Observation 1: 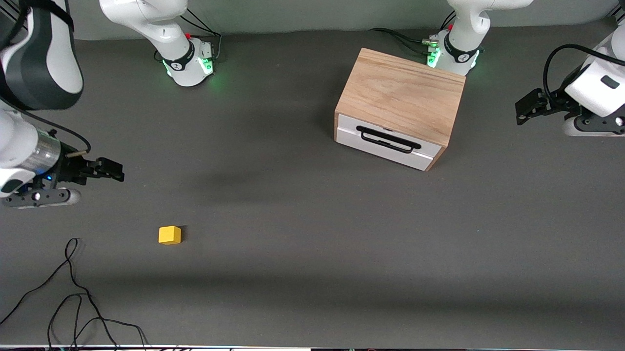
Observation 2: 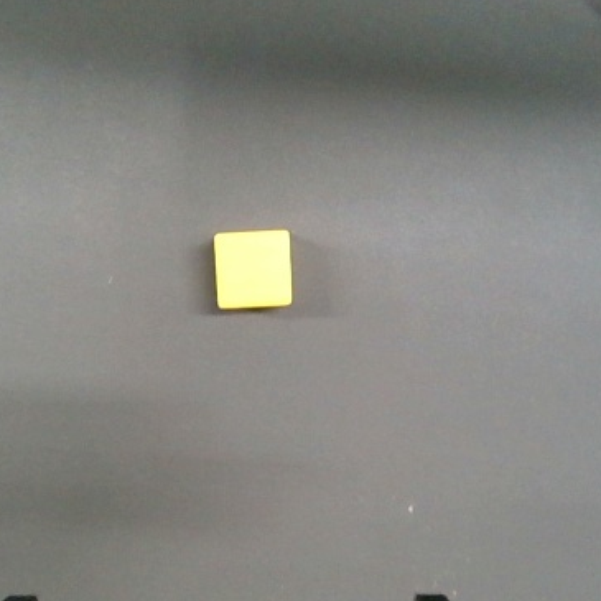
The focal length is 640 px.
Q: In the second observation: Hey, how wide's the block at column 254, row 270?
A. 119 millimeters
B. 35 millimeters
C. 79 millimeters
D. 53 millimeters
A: D
